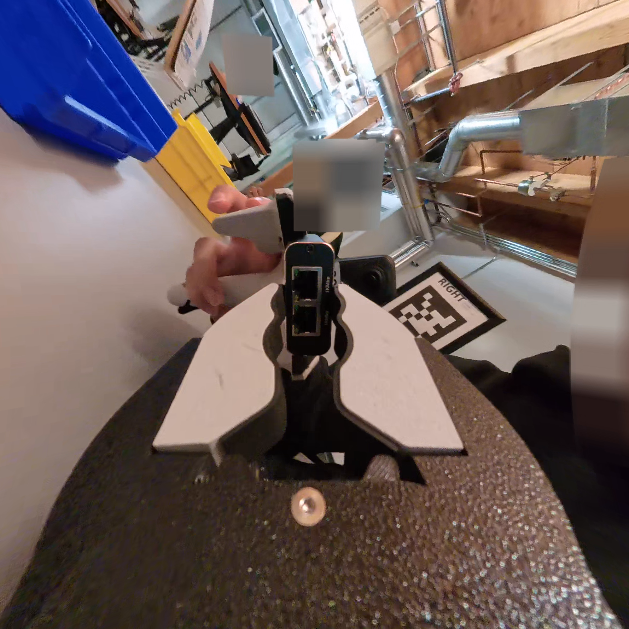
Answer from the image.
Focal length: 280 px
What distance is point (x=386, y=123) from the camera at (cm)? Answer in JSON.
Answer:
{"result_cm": 372.5}
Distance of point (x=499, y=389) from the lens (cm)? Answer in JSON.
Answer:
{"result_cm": 36.9}
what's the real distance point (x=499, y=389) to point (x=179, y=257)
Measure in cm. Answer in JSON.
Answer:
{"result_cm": 47.4}
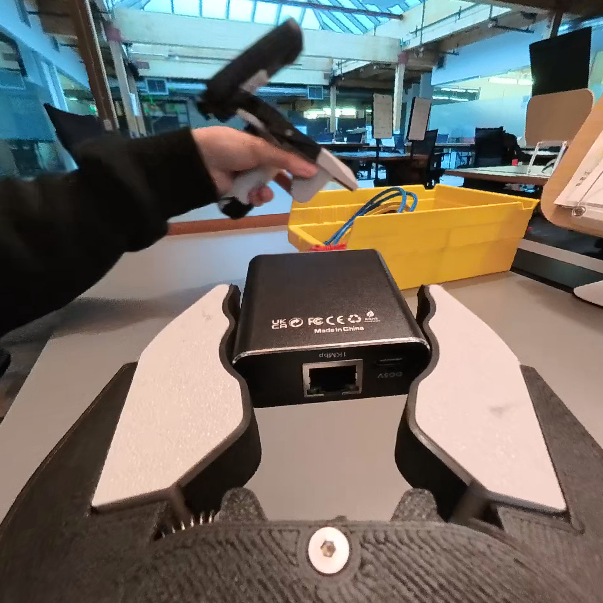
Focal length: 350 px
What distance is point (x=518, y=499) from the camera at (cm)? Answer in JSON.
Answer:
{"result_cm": 5.7}
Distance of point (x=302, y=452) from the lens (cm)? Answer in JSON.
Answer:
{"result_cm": 21.5}
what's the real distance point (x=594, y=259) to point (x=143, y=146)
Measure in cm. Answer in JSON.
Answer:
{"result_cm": 65.0}
